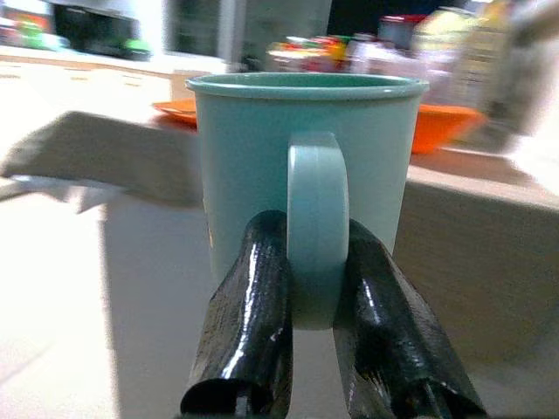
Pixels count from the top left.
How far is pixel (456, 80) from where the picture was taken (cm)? 52.8cm
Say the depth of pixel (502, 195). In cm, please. 27.2cm
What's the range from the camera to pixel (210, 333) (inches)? 2.4in
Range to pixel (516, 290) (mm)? 281mm
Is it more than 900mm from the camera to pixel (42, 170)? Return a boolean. false
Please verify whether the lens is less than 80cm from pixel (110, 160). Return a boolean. true
